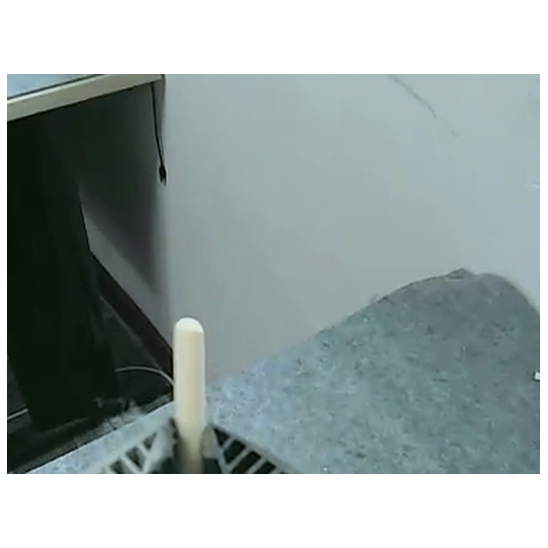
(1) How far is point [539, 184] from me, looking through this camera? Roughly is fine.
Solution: 545 mm
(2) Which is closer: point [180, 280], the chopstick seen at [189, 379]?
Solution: the chopstick seen at [189, 379]
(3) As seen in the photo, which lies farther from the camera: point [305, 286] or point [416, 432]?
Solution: point [305, 286]
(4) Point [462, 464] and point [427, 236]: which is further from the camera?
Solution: point [427, 236]
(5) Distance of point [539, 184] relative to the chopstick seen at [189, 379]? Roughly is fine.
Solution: 486 mm
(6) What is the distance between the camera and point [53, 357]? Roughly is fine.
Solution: 1121 mm
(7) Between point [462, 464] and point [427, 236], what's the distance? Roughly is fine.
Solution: 257 mm
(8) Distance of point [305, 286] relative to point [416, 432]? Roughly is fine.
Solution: 390 mm
